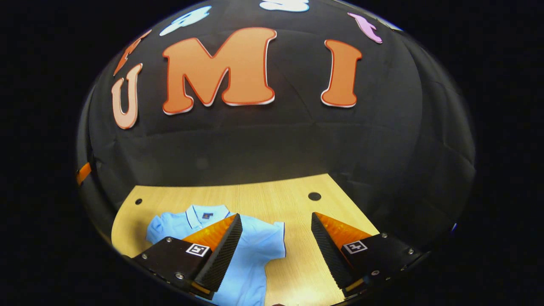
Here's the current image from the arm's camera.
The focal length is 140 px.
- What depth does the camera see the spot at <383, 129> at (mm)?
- 453 millimetres
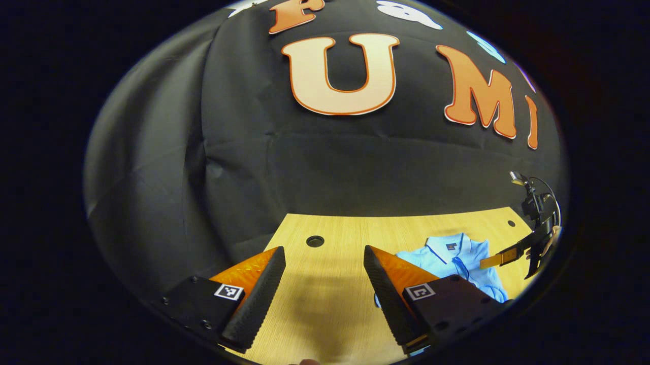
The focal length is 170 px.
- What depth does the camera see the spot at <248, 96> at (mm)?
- 348 millimetres
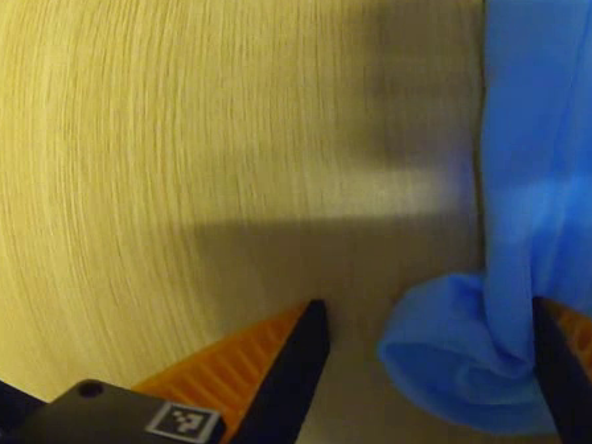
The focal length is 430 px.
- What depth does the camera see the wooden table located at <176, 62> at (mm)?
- 158 millimetres
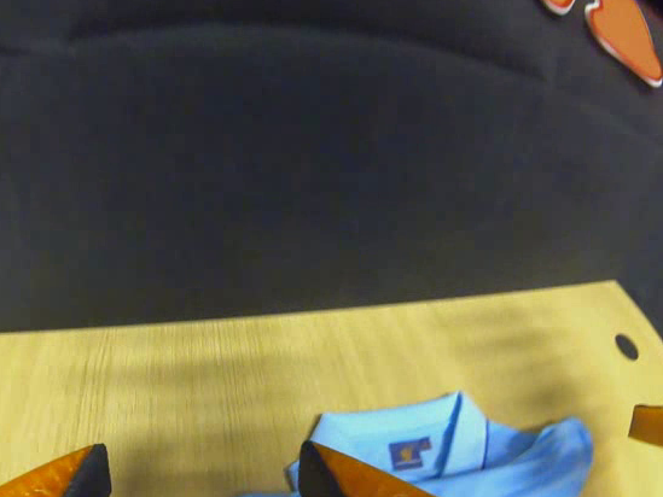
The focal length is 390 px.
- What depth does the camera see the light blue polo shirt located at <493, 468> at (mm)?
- 267 millimetres
